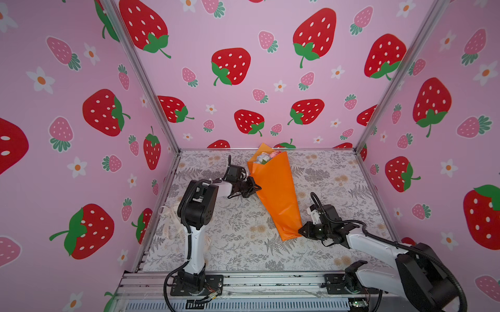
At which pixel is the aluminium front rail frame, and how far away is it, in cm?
(140, 291), 75.0 cm
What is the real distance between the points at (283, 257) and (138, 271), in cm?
62.3
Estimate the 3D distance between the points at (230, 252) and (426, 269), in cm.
66.3
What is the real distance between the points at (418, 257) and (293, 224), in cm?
49.0
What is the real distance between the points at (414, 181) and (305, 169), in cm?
50.9
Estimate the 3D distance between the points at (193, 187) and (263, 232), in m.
0.45
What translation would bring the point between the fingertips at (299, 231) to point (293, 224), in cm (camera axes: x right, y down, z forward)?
-2.1, -2.7, 2.3
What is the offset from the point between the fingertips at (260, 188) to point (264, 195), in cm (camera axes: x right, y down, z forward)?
1.8, 3.4, -3.9
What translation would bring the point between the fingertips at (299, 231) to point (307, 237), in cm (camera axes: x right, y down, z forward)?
1.2, -0.9, -9.8
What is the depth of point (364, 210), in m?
0.97
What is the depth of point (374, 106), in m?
1.04
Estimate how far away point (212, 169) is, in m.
1.14
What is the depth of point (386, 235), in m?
0.88
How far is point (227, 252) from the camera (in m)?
0.84
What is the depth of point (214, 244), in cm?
86.1
